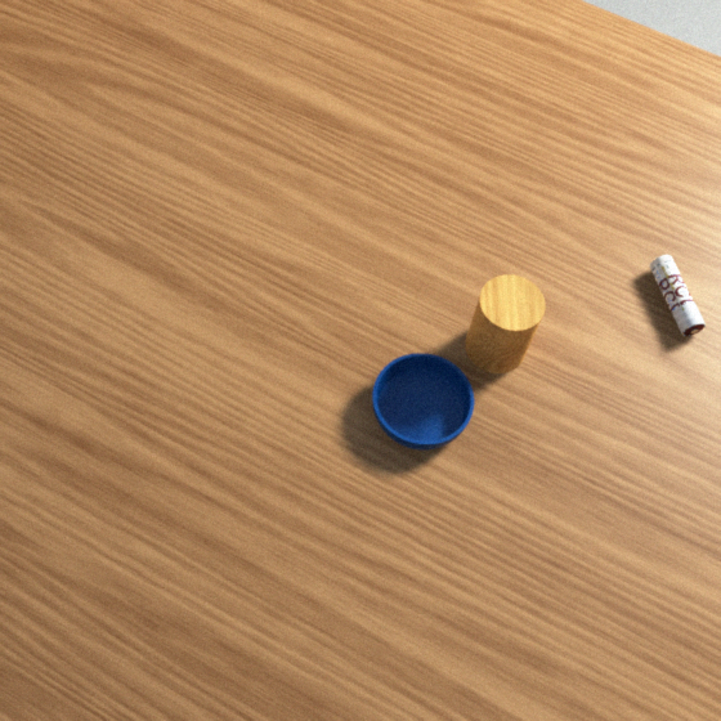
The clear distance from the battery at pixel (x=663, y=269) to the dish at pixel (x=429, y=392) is 17.7 cm.
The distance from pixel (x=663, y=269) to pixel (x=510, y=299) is 15.7 cm.
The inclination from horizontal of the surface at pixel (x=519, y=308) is 0 deg.
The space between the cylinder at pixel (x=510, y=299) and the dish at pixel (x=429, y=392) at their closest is 2.0 cm.
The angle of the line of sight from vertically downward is 29 deg.
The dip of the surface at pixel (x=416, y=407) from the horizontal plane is 0 deg.
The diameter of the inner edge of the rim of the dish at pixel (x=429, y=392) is 6.7 cm.
